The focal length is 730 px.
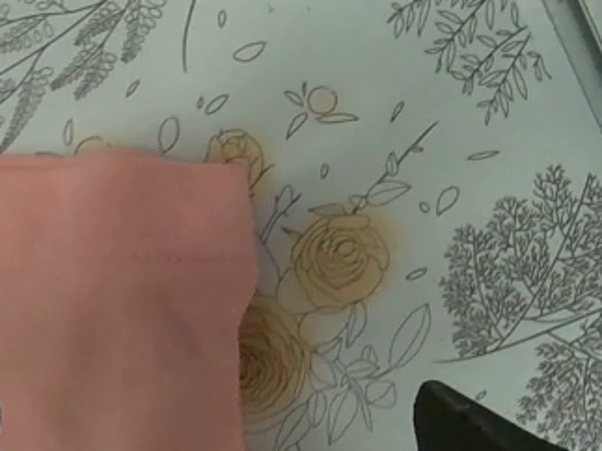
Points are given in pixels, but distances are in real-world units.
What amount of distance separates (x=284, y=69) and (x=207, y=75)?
2.0cm

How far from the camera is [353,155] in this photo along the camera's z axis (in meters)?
0.206

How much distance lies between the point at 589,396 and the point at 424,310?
0.057 meters

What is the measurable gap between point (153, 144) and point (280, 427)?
0.294 ft

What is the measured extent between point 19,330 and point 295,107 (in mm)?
100

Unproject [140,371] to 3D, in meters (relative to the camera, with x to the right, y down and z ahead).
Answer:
(-0.043, 0.040, 0.193)

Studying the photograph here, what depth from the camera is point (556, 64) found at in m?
0.210

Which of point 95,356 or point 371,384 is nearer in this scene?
point 95,356

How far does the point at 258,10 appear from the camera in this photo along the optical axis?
200 millimetres

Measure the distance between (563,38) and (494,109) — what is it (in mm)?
25

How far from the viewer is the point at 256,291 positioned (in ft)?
0.683

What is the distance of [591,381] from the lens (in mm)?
221

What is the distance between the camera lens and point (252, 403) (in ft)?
0.694

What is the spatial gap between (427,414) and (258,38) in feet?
0.362

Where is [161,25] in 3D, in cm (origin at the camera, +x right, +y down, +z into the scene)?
(-3.7, -5.3, 19.8)

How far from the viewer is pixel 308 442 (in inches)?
8.44

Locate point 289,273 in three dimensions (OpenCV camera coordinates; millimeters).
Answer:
(-4, 14, 208)

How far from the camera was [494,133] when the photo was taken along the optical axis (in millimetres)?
210

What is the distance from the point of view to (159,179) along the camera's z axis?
0.199 meters
